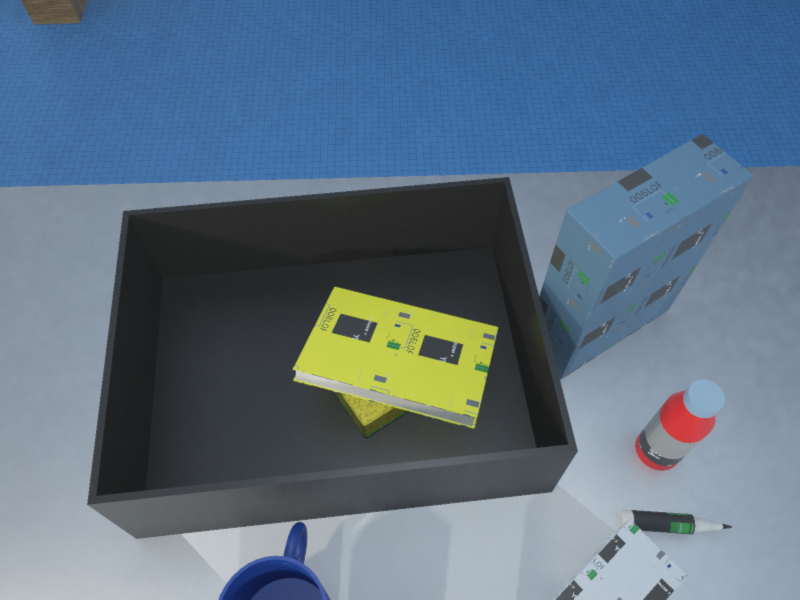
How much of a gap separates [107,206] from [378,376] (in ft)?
1.463

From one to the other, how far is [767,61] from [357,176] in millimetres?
1214

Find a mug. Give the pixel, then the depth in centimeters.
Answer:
(278, 575), 62.2 centimeters

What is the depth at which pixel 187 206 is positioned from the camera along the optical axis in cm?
71.6

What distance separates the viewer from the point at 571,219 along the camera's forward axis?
57.6 cm

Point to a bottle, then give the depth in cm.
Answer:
(679,425), 61.1 cm

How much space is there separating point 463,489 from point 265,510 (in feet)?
0.590

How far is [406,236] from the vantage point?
2.601 ft

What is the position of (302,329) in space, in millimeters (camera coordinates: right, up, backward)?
(-108, -33, -774)

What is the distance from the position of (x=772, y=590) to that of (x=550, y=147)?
52.66 inches

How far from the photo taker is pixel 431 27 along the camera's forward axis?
6.717 feet

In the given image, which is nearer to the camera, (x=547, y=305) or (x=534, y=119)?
(x=547, y=305)

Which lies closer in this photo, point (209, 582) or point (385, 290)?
point (209, 582)

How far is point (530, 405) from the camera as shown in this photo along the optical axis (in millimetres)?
709

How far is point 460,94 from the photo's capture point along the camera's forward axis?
6.238 ft

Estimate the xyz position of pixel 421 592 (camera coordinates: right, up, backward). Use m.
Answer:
(0.020, -0.266, -0.635)

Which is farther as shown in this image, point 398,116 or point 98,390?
point 398,116

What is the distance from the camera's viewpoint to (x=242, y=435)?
710mm

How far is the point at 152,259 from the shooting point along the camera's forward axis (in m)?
0.776
